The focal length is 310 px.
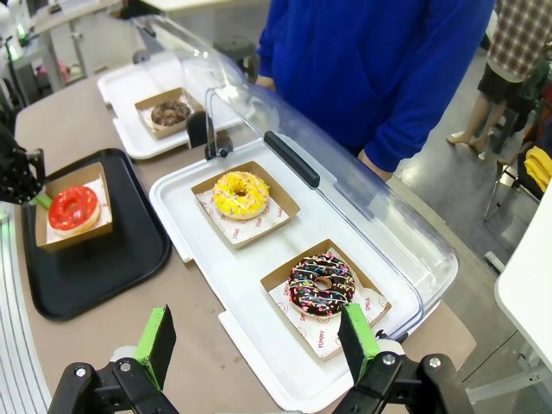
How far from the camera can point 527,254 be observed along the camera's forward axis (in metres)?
0.508

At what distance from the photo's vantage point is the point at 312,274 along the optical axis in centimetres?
42.1

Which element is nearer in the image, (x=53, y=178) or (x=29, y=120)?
(x=53, y=178)

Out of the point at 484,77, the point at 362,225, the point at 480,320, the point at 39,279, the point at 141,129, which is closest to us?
the point at 362,225

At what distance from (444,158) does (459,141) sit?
334 millimetres

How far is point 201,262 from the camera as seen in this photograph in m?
0.464

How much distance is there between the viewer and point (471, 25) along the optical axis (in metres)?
0.334

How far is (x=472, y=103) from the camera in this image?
2.746 metres

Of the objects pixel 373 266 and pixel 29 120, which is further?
pixel 29 120

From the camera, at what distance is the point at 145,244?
1.581 feet

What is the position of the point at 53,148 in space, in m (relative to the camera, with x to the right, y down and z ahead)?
(-0.556, -0.160, 0.626)

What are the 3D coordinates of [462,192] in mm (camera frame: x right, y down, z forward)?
(1265, -139, 1861)

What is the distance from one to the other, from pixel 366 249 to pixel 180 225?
1.016ft

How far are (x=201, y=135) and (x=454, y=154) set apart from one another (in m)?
2.181

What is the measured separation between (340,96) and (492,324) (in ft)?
4.731

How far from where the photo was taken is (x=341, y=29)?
17.32 inches

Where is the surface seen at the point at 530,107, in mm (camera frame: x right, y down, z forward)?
(2167, -901, 1911)

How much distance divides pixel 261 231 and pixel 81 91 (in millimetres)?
770

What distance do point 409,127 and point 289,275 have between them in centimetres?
32.0

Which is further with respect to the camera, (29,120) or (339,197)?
(29,120)

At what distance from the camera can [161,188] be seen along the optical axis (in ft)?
1.745

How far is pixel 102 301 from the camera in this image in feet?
1.345

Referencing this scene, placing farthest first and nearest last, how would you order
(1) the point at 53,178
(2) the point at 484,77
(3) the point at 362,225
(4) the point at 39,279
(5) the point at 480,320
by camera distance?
(2) the point at 484,77, (5) the point at 480,320, (1) the point at 53,178, (4) the point at 39,279, (3) the point at 362,225
